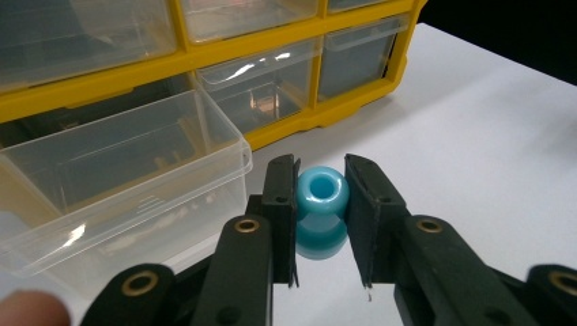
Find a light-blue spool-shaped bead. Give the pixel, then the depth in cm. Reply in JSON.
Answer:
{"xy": [320, 204], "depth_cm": 8.9}

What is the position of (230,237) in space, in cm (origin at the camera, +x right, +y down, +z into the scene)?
(-1.4, 1.7, 6.9)

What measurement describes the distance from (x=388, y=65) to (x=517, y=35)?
1.407 ft

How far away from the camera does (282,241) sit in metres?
0.077

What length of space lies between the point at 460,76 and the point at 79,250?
48.6cm

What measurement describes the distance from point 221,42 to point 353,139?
0.176m

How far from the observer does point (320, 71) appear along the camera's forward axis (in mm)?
293

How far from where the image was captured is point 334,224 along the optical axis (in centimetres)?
9.2

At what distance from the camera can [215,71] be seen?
0.214 m

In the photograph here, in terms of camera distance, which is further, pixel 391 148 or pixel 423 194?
pixel 391 148

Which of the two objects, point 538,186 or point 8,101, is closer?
point 8,101

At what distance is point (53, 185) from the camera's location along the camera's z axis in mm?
194

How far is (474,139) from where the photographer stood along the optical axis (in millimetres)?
334

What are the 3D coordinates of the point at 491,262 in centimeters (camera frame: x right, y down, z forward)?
(16.0, 7.9, 23.1)

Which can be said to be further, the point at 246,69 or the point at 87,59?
the point at 246,69

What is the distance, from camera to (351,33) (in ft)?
0.898

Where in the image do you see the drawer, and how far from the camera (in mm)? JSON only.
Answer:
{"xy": [123, 169], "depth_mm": 222}

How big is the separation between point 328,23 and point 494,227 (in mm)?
228

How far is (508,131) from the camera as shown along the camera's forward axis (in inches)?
13.64
